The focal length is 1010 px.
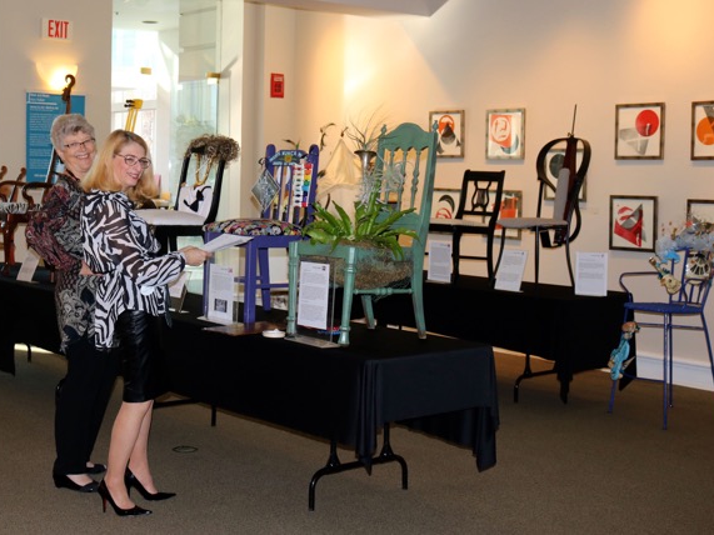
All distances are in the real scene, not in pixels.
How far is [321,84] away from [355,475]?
5692mm

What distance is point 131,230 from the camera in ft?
10.3

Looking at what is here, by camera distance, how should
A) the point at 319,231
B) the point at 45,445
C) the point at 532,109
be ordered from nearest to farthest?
1. the point at 319,231
2. the point at 45,445
3. the point at 532,109

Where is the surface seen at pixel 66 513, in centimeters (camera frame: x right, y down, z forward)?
(-100, 85, 346)

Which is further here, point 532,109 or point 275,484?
point 532,109

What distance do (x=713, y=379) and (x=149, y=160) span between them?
3656mm

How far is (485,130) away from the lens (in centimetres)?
752

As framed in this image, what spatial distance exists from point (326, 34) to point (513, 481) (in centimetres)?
593

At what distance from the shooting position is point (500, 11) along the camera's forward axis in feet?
24.3

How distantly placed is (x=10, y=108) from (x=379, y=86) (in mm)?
3114

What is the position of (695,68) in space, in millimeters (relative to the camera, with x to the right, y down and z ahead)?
(2095, -1233, 6247)

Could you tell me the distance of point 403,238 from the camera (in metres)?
5.79

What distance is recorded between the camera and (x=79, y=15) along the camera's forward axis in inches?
346

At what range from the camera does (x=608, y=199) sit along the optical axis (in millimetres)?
6745

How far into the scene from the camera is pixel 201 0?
9.86m

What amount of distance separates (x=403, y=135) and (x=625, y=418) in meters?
2.11

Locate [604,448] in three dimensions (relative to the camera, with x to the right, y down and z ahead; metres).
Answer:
(1.12, 0.81, 4.55)

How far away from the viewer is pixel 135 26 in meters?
12.3

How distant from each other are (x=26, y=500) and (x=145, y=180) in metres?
1.24

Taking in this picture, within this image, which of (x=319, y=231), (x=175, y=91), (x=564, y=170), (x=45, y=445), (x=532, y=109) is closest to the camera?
(x=319, y=231)

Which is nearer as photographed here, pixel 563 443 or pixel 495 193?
pixel 563 443

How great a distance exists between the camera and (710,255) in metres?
5.17

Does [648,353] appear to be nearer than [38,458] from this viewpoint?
No
